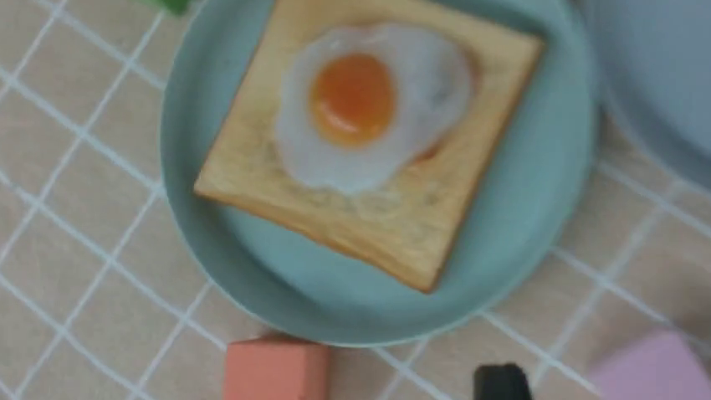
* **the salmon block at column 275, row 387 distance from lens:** 306 millimetres
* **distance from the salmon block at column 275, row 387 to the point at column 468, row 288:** 91 millimetres
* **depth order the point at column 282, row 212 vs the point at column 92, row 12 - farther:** the point at column 92, row 12
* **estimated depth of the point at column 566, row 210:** 303 millimetres
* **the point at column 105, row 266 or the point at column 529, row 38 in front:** the point at column 529, row 38
